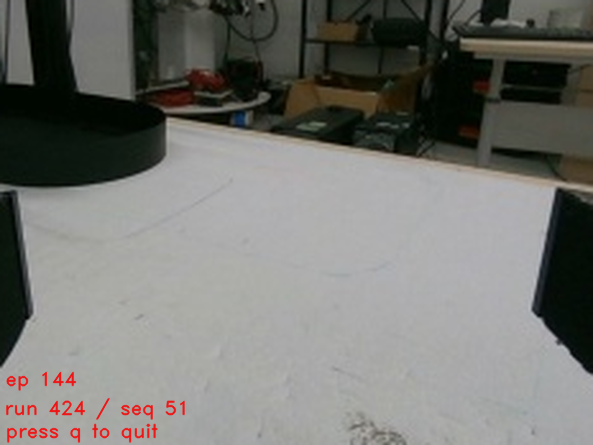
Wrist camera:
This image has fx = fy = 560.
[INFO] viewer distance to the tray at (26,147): 35 cm
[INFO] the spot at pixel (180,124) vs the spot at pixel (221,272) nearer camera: the spot at pixel (221,272)
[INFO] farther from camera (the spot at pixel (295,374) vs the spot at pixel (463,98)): the spot at pixel (463,98)
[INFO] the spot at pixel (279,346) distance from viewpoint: 22 cm
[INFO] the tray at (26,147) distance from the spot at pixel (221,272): 18 cm
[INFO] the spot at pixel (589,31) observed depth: 144 cm
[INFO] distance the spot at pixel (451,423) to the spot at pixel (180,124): 42 cm
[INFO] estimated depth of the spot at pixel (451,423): 19 cm
